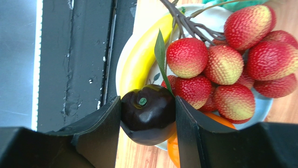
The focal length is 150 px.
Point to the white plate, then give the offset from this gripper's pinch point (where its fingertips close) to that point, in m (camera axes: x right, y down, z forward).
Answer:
(259, 108), offset (0.148, 0.016, 0.046)

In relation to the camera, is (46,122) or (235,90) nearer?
(235,90)

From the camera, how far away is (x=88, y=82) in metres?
0.25

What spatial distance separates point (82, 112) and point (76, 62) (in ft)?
0.28

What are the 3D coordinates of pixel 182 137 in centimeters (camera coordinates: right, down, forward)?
(2.5, 3.9, 10.7)

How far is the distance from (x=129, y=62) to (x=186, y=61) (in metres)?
0.09

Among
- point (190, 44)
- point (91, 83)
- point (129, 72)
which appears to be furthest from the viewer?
point (91, 83)

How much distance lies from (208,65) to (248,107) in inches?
2.19

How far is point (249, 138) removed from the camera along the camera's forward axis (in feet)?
0.13

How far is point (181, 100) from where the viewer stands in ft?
0.42

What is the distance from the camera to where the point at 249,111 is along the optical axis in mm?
143

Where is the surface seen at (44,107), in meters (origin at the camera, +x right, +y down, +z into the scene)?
(-0.181, 0.042, 0.264)

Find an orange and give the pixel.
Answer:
(173, 149)

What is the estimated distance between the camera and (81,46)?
0.787 feet

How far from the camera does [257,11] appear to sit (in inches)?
4.97

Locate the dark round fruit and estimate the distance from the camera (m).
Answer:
[149,113], 0.129 m

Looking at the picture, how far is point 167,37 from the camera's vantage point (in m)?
0.18

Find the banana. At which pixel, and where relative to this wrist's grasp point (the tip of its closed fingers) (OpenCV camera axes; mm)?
(140, 56), offset (-8, -52, 42)

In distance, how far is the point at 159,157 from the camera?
0.24 m

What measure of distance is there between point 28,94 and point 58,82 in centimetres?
7.0

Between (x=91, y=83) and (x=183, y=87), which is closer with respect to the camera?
(x=183, y=87)
